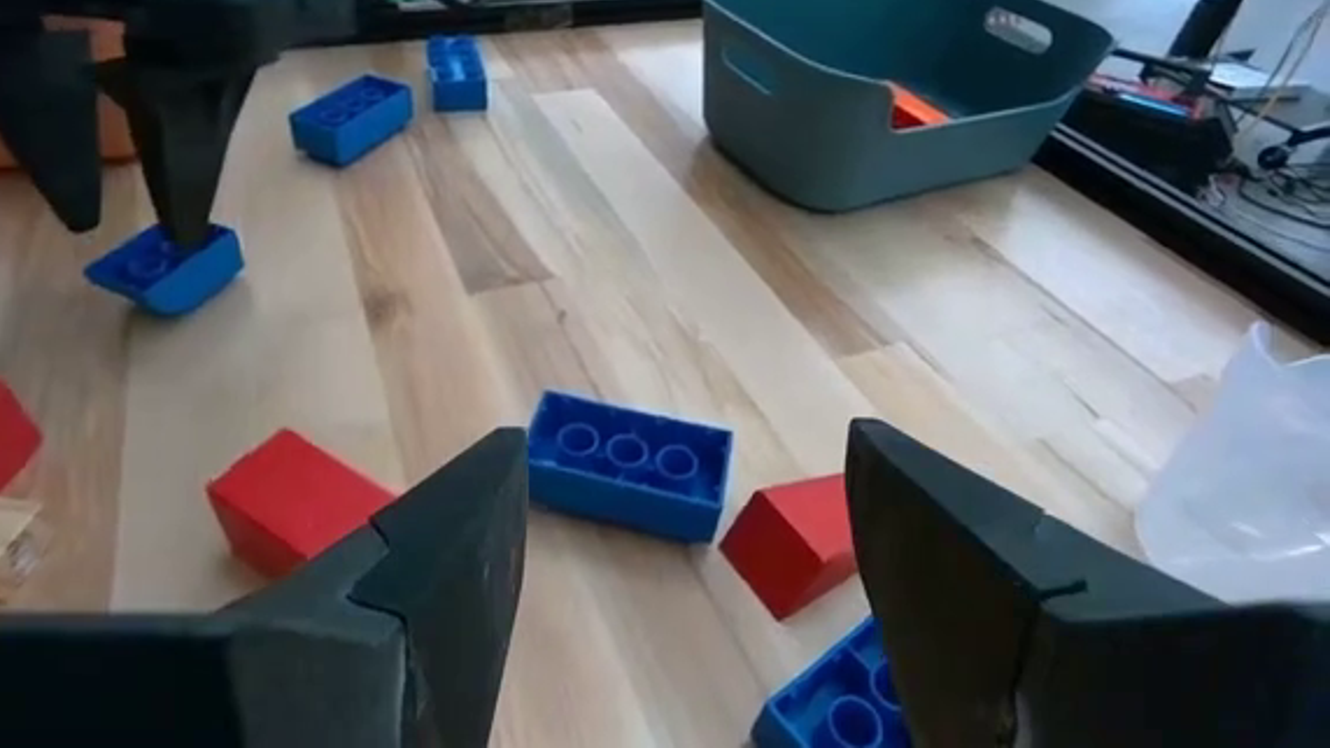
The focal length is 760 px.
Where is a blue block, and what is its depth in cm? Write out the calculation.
Pixel: (627, 467)
Edge pixels: (613, 524), (639, 410)
Size in the image = sqrt((639 - 613)^2 + (524 - 410)^2) = 117 px
Actual size ≈ 3.8 cm
Distance = focal length * actual size / size in the image = 760 * 3.8 / 117 = 24.7 cm
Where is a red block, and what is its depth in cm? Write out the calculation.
Pixel: (292, 499)
Edge pixels: (231, 542), (342, 464)
Size in the image = sqrt((342 - 231)^2 + (542 - 464)^2) = 136 px
Actual size ≈ 3.8 cm
Distance = focal length * actual size / size in the image = 760 * 3.8 / 136 = 21.2 cm
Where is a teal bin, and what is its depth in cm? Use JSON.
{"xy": [821, 36], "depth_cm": 47.5}
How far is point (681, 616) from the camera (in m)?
0.222
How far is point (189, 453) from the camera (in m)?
0.253
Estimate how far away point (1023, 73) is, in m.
0.449
